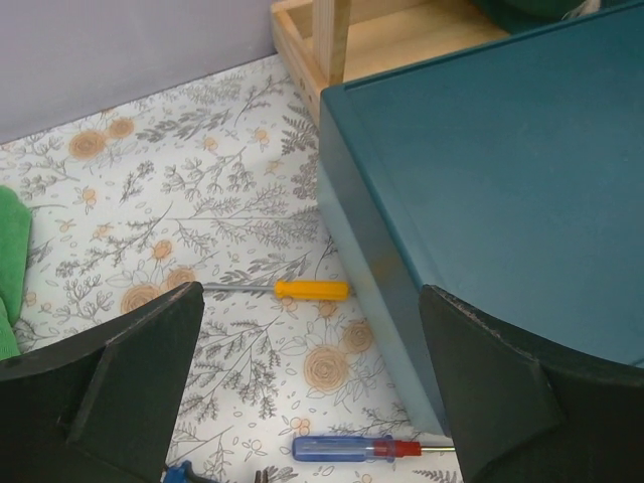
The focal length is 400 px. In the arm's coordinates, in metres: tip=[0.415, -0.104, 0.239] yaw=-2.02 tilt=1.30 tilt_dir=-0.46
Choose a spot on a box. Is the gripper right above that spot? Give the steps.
Box: at (503, 171)
Going straight down, the gripper lands at: (306, 366)
Offset right in the image: about 0.119 m
Offset up in the image: about 0.098 m
Image right, in the arm's axes = (cos(yaw), sin(yaw)) = (cos(-2.02), sin(-2.02)) = (-0.434, -0.901)
Image up, in the arm's axes = (-sin(yaw), cos(yaw)) = (0.901, -0.434)
Move = offset right * image right + offset up * image up = 0.119 * (-0.434, -0.901) + 0.098 * (0.901, -0.434) = (0.037, -0.150) m
Goal = tip + move = (0.415, -0.104) + (0.037, -0.150) = (0.452, -0.254) m
Length of the move = sqrt(0.037^2 + (-0.150)^2) = 0.154 m
Lined up (within 0.02 m)? 0.154 >= 0.02, so no
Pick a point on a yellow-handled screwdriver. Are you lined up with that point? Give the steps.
Yellow-handled screwdriver: at (311, 290)
Going straight down, the gripper lands at: (306, 366)
Offset right in the image: about 0.003 m
Offset up in the image: about 0.065 m
Image right, in the arm's axes = (cos(yaw), sin(yaw)) = (cos(-2.02), sin(-2.02)) = (-0.434, -0.901)
Image up, in the arm's axes = (-sin(yaw), cos(yaw)) = (0.901, -0.434)
Move = offset right * image right + offset up * image up = 0.003 * (-0.434, -0.901) + 0.065 * (0.901, -0.434) = (0.057, -0.031) m
Goal = tip + move = (0.415, -0.104) + (0.057, -0.031) = (0.472, -0.135) m
Length of the move = sqrt(0.057^2 + (-0.031)^2) = 0.065 m
Lined up (within 0.02 m)? 0.065 >= 0.02, so no
